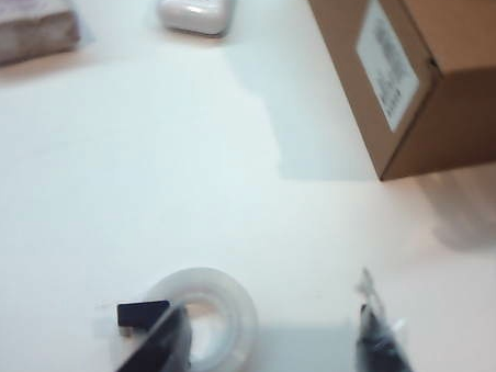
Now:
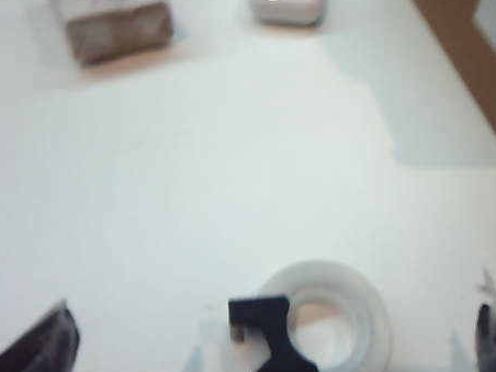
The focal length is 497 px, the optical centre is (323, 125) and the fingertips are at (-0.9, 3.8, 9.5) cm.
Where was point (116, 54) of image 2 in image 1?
[23, 58]
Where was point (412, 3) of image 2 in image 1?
[313, 18]
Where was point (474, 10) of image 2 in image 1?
[356, 42]
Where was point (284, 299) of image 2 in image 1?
[166, 301]
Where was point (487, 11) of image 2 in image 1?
[365, 46]
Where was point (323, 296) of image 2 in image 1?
[202, 298]
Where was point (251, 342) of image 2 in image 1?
[136, 338]
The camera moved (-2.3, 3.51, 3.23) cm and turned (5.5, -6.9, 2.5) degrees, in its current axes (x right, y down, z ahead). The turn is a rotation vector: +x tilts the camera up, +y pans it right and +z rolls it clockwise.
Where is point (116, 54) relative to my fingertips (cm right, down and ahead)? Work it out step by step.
In image 1: (23, 58)
Lens distortion: small
Without the rotation = (23, 58) rotated by (-5.5, 6.9, -2.5) degrees = (100, 120)
Shift in y = 120 - 54 = 66 px
Pixels from centre = 120 - 125 = -5 px
Depth = (focal length * move down - pixels from centre * move ahead) / shift = (497 * 3.51 - (-5) * 3.23) / 66 = (1744.47 - (-16.15)) / 66 = 1760.62 / 66 = 26.7 cm
Right of the camera = (x - centre x) * depth / focal length = (116 - 323) * 26.7 / 497 = -11.1 cm
Down from the camera = (y - centre y) * depth / focal length = (54 - 125) * 26.7 / 497 = -3.8 cm
From the fingertips = (right, down, depth) - fingertips = (-11.1, -3.8, 26.7) - (-0.9, 3.8, 9.5) = (-10.2, -7.6, 17.2) cm
Would closing now pinch that exact spot? no
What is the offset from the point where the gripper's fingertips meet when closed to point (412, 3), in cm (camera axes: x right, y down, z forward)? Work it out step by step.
In image 1: (313, 18)
Lens distortion: small
Without the rotation = (313, 18) rotated by (-5.5, 6.9, -2.5) degrees = (369, 66)
Shift in y = 66 - 3 = 63 px
Pixels from centre = 66 - 125 = -59 px
Depth = (focal length * move down - pixels from centre * move ahead) / shift = (497 * 3.51 - (-59) * 3.23) / 63 = (1744.47 - (-190.57)) / 63 = 1935.04 / 63 = 30.7 cm
Right of the camera = (x - centre x) * depth / focal length = (412 - 323) * 30.7 / 497 = 5.5 cm
Down from the camera = (y - centre y) * depth / focal length = (3 - 125) * 30.7 / 497 = -7.5 cm
From the fingertips = (right, down, depth) - fingertips = (5.5, -7.5, 30.7) - (-0.9, 3.8, 9.5) = (6.4, -11.3, 21.2) cm
Would closing now pinch that exact spot? no
